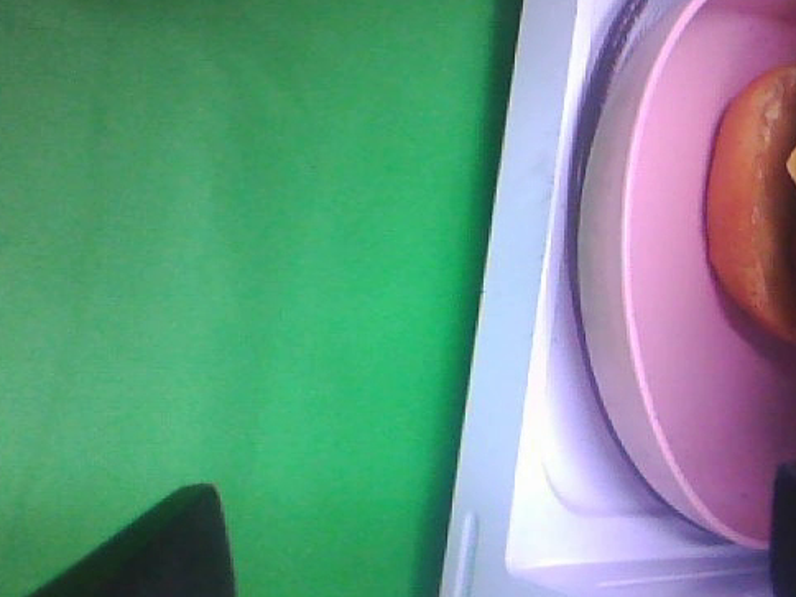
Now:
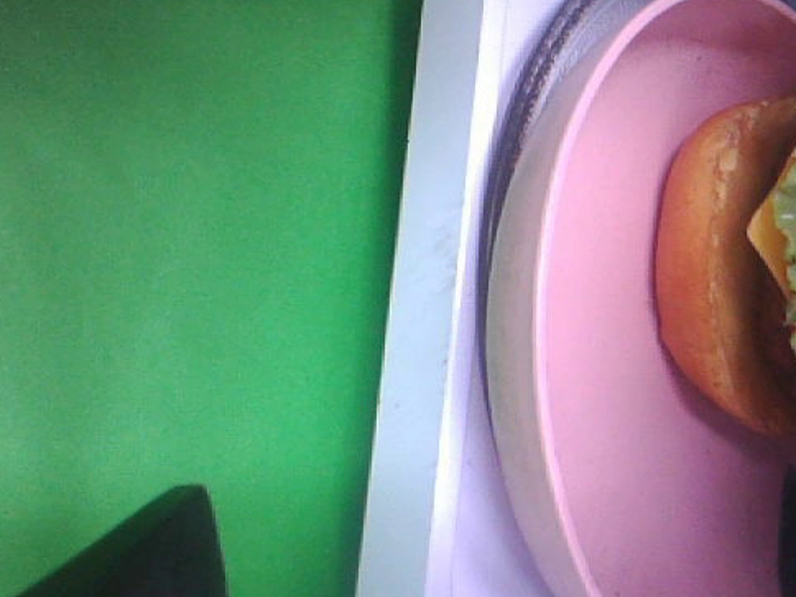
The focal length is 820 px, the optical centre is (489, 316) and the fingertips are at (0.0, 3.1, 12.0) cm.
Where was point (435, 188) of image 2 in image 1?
[535, 121]
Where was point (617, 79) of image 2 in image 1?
[686, 41]
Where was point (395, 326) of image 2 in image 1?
[499, 232]
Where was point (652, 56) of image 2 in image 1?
[714, 22]
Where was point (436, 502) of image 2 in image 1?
[531, 366]
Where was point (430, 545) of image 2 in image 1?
[525, 398]
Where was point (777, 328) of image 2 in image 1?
out of view
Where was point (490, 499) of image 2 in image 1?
[571, 369]
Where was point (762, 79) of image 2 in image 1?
out of view
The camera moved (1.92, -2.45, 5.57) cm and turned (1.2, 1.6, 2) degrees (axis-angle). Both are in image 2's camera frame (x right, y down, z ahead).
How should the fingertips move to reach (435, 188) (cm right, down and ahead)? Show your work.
Match in image 1: (535, 121)
Lens distortion: small
Corrected for the turn = (535, 121) rotated by (-1.2, -1.6, -2) degrees = (505, 138)
Parallax in x = 505 - 435 = 70 px
Pixels from centre = 505 - 489 = 16 px
Depth = (focal length * move right - pixels from centre * move ahead) / parallax = (820 * 1.92 - 16 * 5.57) / 70 = (1574.4 - 89.12) / 70 = 1485.28 / 70 = 21.2 cm
Right of the camera = (x - centre x) * depth / focal length = (435 - 489) * 21.2 / 820 = -1.4 cm
Down from the camera = (y - centre y) * depth / focal length = (188 - 316) * 21.2 / 820 = -3.3 cm
From the fingertips = (right, down, depth) - fingertips = (-1.4, -3.3, 21.2) - (0.0, 3.1, 12.0) = (-1.4, -6.4, 9.2) cm
Is that point where the fingertips would close? no
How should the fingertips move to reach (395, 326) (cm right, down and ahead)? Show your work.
Match in image 1: (499, 232)
Lens distortion: small
Corrected for the turn = (499, 232) rotated by (-1.2, -1.6, -2) degrees = (473, 249)
Parallax in x = 473 - 395 = 78 px
Pixels from centre = 473 - 489 = -16 px
Depth = (focal length * move right - pixels from centre * move ahead) / parallax = (820 * 1.92 - (-16) * 5.57) / 78 = (1574.4 - (-89.12)) / 78 = 1663.52 / 78 = 21.3 cm
Right of the camera = (x - centre x) * depth / focal length = (395 - 489) * 21.3 / 820 = -2.4 cm
Down from the camera = (y - centre y) * depth / focal length = (326 - 316) * 21.3 / 820 = 0.3 cm
From the fingertips = (right, down, depth) - fingertips = (-2.4, 0.3, 21.3) - (0.0, 3.1, 12.0) = (-2.4, -2.8, 9.3) cm
Is that point where the fingertips would close? no
